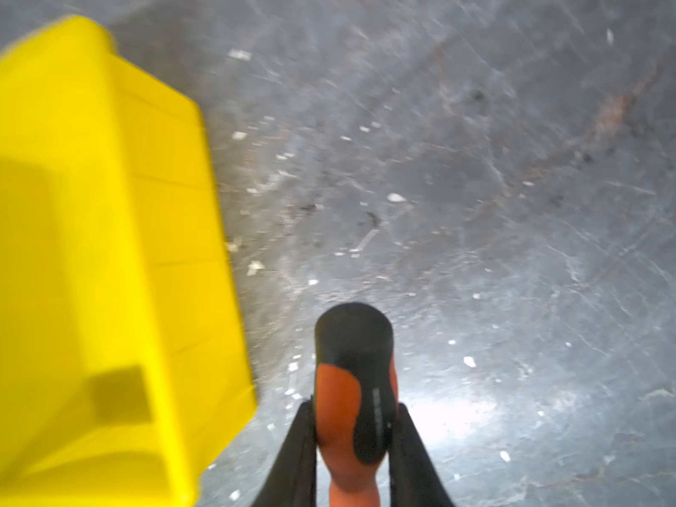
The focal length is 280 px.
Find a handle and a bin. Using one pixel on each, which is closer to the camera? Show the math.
Handle: at (354, 386), depth ≈ 7.3 cm
Bin: at (112, 393), depth ≈ 23.8 cm
Compare the depths: 7.3 < 23.8
Closer: handle
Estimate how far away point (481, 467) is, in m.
0.18
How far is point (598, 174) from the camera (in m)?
0.15
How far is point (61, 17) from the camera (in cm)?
24.4
